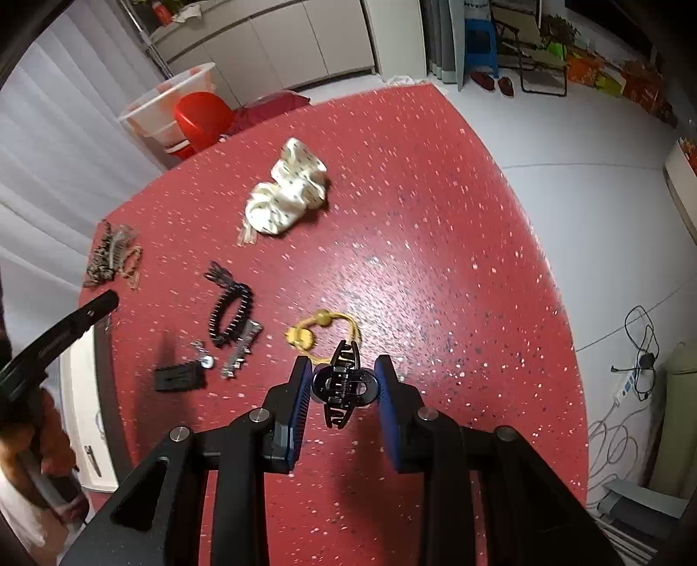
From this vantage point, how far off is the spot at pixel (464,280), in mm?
About 209 mm.
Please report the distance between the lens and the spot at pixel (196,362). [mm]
About 235 mm from the camera.
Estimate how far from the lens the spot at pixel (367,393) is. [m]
Its depth is about 0.112 m.
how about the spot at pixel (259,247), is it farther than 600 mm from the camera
no
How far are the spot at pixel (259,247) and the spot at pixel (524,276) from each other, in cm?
Somewhere around 25.9 cm.
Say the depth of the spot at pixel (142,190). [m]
Approximately 0.402 m.
